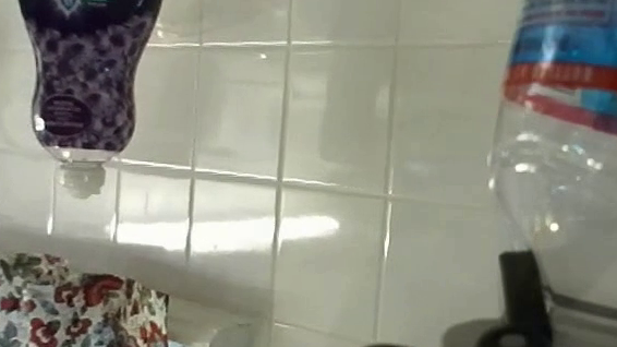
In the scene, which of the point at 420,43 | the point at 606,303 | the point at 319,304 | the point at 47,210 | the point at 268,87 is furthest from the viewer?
the point at 47,210

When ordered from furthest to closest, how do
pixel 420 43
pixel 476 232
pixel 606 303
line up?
pixel 420 43
pixel 476 232
pixel 606 303

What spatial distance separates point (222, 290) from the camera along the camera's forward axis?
2.329 ft

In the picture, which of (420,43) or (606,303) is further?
(420,43)

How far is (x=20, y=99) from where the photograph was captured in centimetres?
95.0

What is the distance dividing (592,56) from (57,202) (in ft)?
2.693

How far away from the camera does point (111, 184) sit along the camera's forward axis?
2.709 feet

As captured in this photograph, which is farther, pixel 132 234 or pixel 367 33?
pixel 132 234

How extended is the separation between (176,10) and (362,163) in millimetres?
262

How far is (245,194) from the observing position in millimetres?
692

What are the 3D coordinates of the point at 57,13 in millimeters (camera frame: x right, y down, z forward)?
(-163, -106, 583)

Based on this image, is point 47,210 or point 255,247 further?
point 47,210

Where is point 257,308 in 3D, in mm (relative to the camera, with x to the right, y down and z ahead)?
(-40, 112, 679)

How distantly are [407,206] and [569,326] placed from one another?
42.4 centimetres

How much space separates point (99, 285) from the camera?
73.9cm

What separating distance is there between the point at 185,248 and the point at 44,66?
0.221 m

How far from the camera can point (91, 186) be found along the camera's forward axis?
1.986 feet

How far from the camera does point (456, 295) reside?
0.536 metres

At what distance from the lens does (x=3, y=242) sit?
965 millimetres

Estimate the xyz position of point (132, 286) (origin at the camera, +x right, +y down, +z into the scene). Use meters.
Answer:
(-0.145, 0.096, 0.718)

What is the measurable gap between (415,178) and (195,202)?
24.6 centimetres

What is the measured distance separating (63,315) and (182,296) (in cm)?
9.6

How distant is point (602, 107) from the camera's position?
0.133 meters
